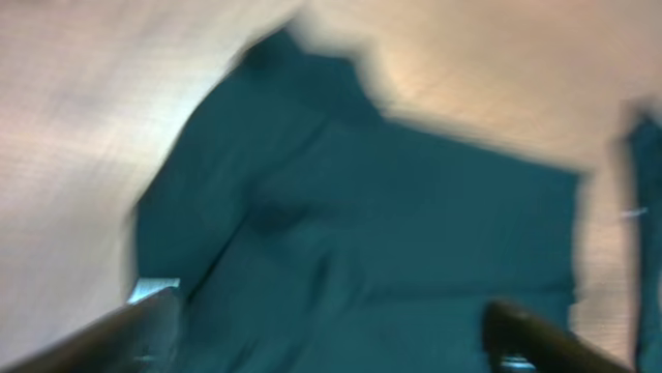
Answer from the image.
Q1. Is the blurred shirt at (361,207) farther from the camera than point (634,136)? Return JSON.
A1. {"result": false}

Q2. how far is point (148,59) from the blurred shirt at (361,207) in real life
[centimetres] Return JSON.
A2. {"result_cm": 24.8}

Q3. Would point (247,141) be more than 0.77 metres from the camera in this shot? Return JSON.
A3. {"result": false}

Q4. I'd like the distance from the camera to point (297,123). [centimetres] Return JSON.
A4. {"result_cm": 34.3}

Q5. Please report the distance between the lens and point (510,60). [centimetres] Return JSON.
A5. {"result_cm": 48.9}

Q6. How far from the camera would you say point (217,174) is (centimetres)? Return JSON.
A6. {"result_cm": 31.0}

